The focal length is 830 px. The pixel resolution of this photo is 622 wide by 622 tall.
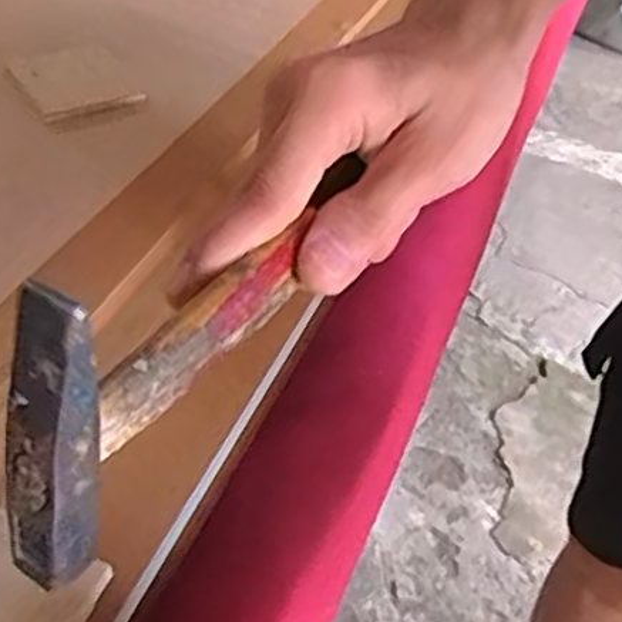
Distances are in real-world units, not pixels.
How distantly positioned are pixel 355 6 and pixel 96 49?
6.42 inches

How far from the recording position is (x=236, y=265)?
0.764 ft

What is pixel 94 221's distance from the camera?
12.36 inches

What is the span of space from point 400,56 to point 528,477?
106.8cm

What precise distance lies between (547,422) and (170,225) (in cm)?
108.7

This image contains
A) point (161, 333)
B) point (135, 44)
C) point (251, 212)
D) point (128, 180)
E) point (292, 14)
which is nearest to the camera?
point (161, 333)

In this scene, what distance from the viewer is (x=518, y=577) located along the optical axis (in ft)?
3.67

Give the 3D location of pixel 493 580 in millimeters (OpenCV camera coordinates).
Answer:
(226, 337, 1112)

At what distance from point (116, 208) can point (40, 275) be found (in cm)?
4.7

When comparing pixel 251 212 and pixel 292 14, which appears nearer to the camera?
pixel 251 212

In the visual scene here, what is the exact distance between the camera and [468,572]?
1120 mm

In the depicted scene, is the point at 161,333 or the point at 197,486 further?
the point at 197,486

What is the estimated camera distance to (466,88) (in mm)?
256

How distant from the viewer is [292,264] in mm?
244

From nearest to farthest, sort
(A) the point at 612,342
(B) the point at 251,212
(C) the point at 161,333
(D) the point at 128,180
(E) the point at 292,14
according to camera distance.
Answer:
(C) the point at 161,333
(B) the point at 251,212
(D) the point at 128,180
(E) the point at 292,14
(A) the point at 612,342

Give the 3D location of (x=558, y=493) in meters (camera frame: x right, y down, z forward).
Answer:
(0.336, 0.247, 1.211)

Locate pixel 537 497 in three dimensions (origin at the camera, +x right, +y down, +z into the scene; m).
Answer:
(0.307, 0.253, 1.210)

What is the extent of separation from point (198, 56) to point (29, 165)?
120 mm

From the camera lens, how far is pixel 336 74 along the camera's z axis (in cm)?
24.3

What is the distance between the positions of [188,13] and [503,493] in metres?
0.93

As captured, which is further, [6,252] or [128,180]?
[128,180]

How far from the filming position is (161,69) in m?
0.40

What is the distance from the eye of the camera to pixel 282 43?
0.44 m
